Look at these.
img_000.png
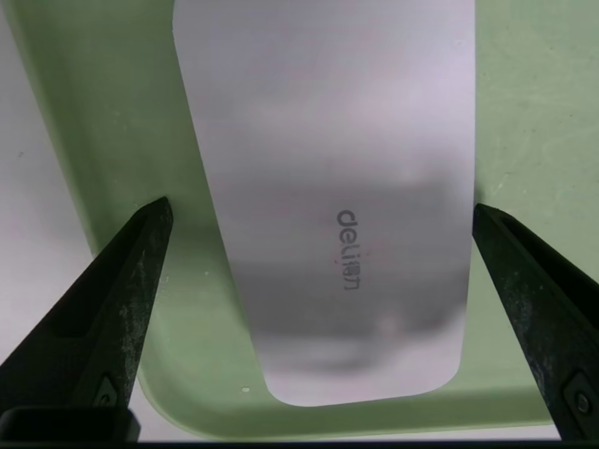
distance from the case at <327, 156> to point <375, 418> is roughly 12.4 centimetres
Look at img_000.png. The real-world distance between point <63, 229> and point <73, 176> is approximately 2.2 centimetres.
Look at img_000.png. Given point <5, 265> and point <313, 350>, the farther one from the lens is point <5, 265>.
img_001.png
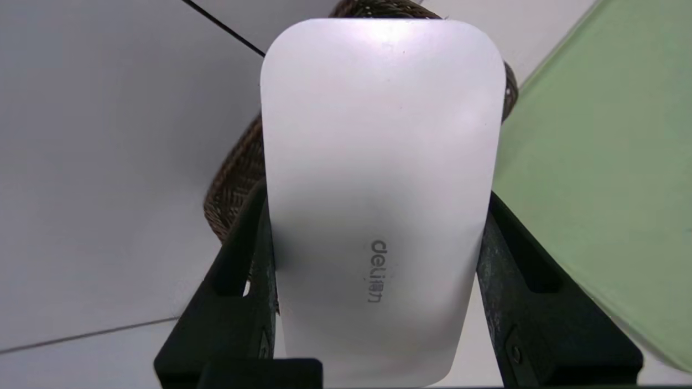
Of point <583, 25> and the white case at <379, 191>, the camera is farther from point <583, 25>.
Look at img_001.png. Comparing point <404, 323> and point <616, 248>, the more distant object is point <616, 248>.
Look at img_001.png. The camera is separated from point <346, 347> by 12.7 centimetres.
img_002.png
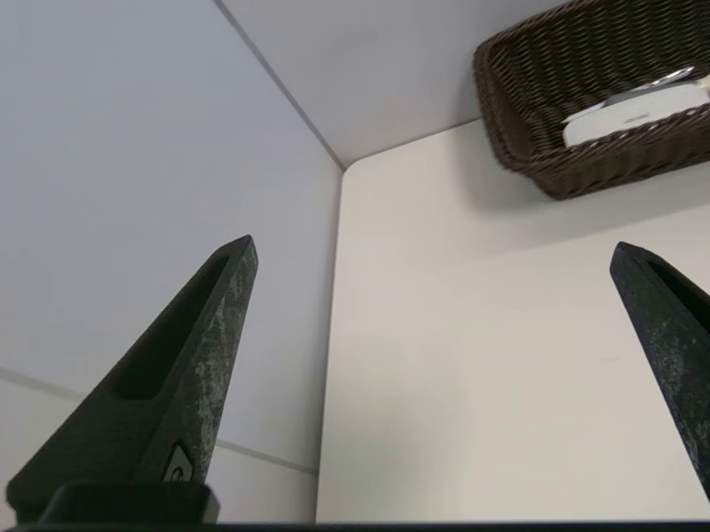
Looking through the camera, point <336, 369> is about 50.3 centimetres away.
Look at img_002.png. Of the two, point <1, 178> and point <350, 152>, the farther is point <350, 152>.
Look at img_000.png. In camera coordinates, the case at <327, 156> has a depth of 8.8 centimetres.
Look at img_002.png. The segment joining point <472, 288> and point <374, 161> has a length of 25.7 centimetres.
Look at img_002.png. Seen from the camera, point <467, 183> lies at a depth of 54.6 centimetres.
